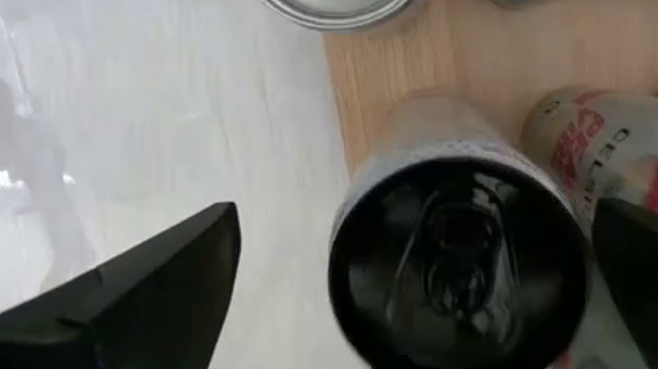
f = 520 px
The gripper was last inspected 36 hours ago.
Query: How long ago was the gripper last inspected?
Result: The gripper was last inspected 36 hours ago.
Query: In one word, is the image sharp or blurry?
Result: Blurry
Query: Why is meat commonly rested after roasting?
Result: To help it retain its juices.
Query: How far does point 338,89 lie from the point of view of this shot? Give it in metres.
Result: 0.251
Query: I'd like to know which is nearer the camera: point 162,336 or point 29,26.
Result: point 162,336
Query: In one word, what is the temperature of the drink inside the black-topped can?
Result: Unknown
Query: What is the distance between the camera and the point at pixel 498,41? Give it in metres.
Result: 0.233
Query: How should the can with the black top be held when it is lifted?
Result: Upright, gripped gently around its sides.
